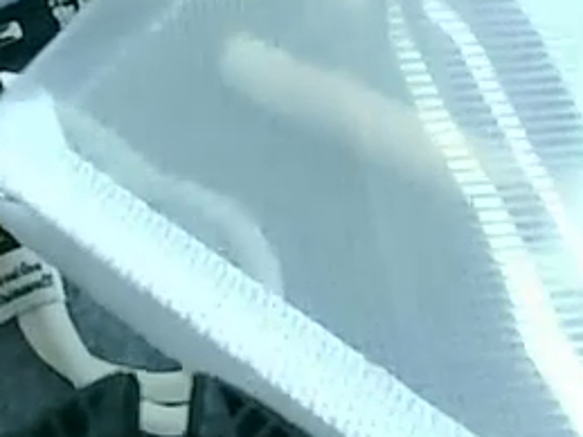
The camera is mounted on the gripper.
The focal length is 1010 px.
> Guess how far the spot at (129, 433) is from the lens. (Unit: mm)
The depth is 116 millimeters.
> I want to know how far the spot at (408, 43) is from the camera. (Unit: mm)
190 millimeters from the camera.
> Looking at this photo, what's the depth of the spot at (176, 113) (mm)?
The depth is 182 millimeters.
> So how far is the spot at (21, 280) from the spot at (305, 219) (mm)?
Straight line: 55 millimeters.
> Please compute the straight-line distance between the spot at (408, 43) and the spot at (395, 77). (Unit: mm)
That's roughly 7 millimeters.
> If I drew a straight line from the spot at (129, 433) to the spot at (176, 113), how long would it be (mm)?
That's roughly 79 millimeters.
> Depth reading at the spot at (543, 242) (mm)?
Depth: 178 millimeters.
